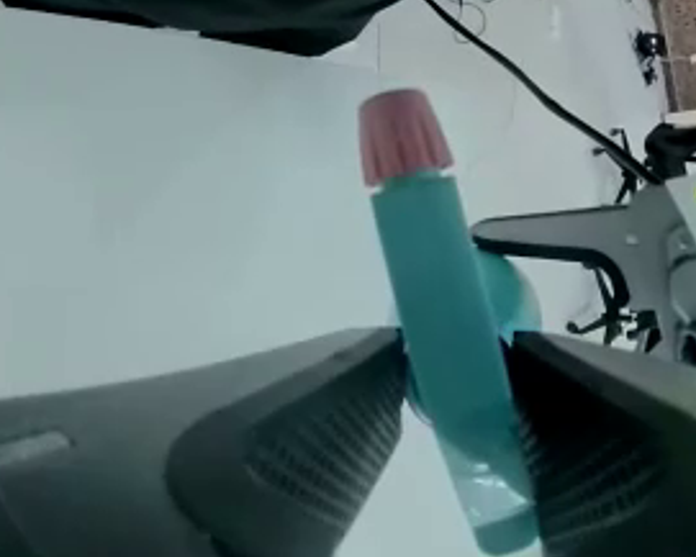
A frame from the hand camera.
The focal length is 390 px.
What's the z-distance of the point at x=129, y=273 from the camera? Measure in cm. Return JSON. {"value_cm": 26.6}
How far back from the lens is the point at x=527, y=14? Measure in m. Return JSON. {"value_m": 1.531}
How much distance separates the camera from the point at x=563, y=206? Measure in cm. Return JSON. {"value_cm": 179.7}
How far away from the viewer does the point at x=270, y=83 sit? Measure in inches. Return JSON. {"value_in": 11.3}
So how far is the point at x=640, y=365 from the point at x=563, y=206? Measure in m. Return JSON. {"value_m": 2.048}
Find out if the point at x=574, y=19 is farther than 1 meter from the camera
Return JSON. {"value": true}
